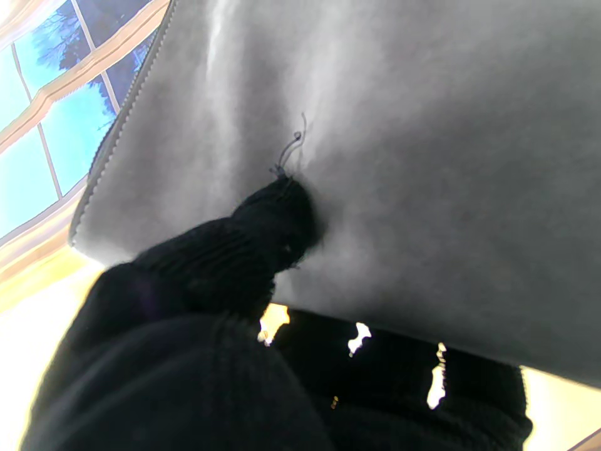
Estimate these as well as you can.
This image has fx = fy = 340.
The distance from the camera to the surface at column 33, row 25 exceeds that to the surface at column 40, row 245 by 0.15 metres.
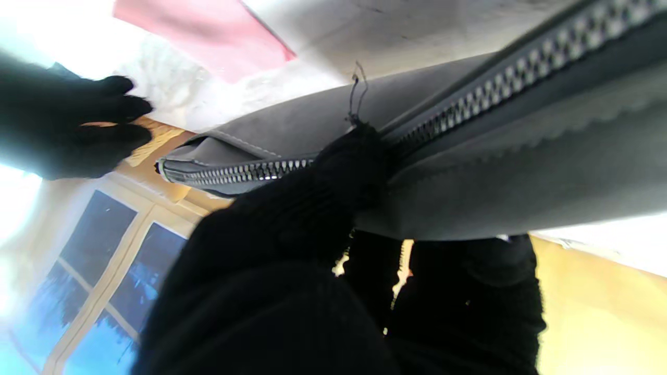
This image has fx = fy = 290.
The distance from the camera to the surface at column 106, row 38 exceeds that to the surface at column 553, row 30 by 0.37 metres.
